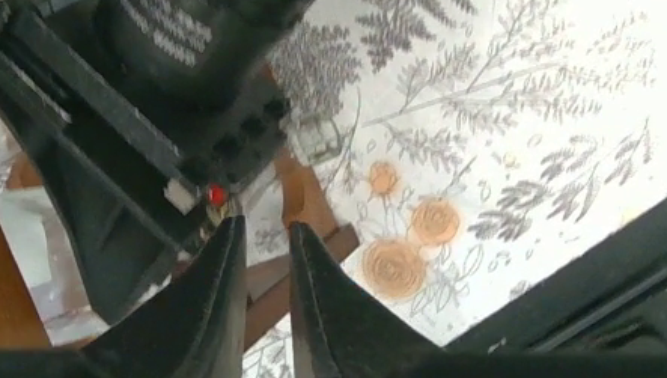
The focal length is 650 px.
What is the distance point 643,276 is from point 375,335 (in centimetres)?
31.3

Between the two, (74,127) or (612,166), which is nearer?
(74,127)

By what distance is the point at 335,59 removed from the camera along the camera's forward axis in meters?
0.385

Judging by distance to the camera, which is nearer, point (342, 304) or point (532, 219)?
point (342, 304)

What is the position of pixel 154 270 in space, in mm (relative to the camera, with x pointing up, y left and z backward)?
(-28, 62, -221)

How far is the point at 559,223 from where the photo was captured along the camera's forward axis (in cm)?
36.2

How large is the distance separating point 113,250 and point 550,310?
0.827 ft

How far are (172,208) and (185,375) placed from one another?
0.482ft

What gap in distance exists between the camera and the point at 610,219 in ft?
1.153

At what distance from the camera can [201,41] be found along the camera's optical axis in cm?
18.6

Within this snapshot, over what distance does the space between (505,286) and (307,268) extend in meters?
0.295

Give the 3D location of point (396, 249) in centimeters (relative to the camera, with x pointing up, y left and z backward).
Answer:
(-3.6, -3.7, -40.1)

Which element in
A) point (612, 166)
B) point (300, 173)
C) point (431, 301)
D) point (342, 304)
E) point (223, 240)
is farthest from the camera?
point (431, 301)

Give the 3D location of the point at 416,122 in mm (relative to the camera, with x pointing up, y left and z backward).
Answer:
(39, -47, -377)

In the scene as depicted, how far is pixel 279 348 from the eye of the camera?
0.455m

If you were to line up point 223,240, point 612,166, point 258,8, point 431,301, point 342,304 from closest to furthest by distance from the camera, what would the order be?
point 342,304 → point 223,240 → point 258,8 → point 612,166 → point 431,301

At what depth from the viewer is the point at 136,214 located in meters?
0.202

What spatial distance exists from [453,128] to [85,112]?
0.224 meters

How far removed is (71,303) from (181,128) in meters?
0.111

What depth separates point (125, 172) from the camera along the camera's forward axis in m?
0.202

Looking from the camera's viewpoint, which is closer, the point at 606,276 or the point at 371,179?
the point at 606,276

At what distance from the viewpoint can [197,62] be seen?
19.1 centimetres

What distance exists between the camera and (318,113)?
0.398m
